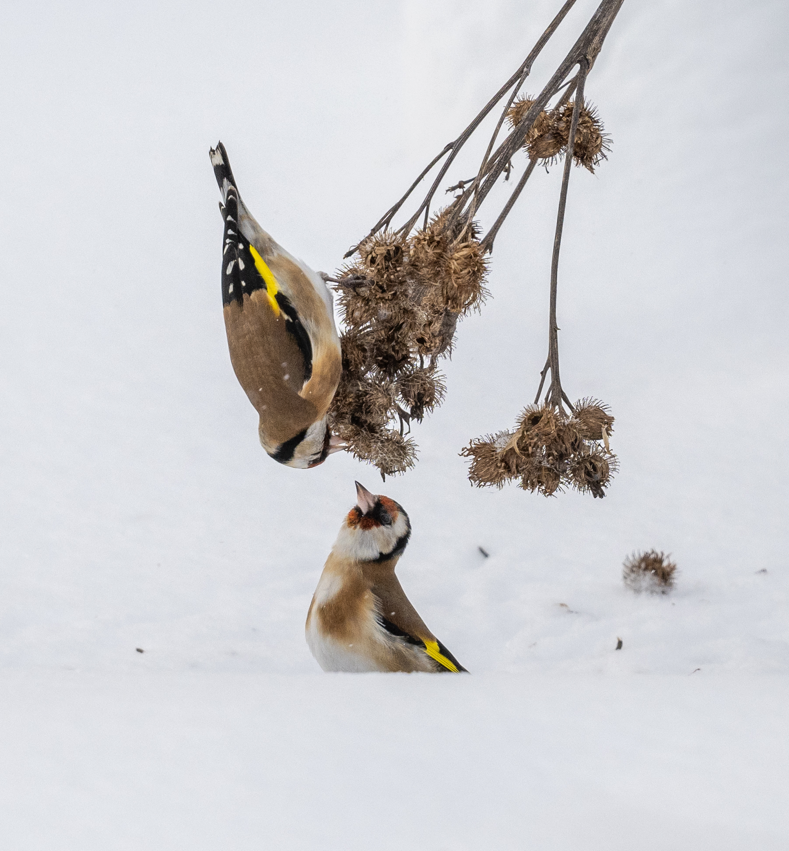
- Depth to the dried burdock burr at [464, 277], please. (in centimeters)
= 37.4
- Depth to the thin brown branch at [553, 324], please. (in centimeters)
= 39.2
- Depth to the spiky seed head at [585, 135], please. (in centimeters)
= 42.3
